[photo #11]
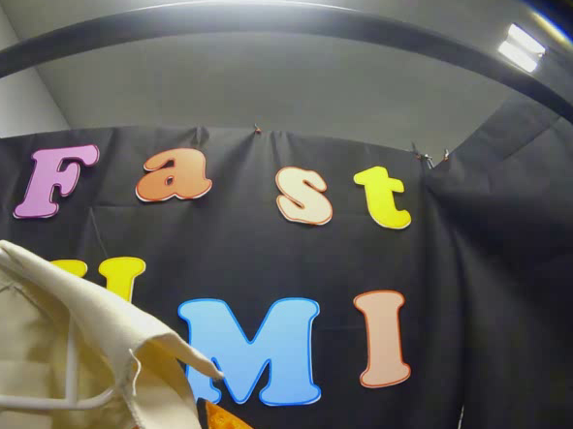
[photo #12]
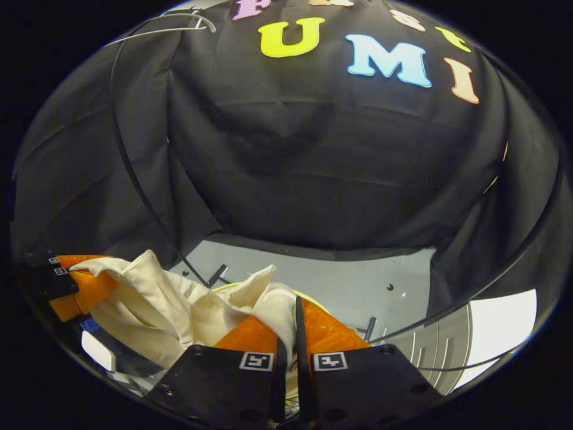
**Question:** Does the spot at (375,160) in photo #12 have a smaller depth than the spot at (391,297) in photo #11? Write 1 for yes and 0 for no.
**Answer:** 1

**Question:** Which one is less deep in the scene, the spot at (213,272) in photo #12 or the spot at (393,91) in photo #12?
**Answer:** the spot at (393,91) in photo #12

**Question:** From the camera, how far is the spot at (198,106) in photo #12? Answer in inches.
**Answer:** around 24.8 in

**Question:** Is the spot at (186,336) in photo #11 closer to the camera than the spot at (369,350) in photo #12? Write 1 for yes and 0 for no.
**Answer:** 0

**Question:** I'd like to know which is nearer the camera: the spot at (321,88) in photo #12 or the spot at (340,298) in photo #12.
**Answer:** the spot at (321,88) in photo #12

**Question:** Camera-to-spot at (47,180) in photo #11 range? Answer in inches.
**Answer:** around 31.1 in

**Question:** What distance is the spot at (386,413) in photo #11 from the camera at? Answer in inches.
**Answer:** around 24.1 in

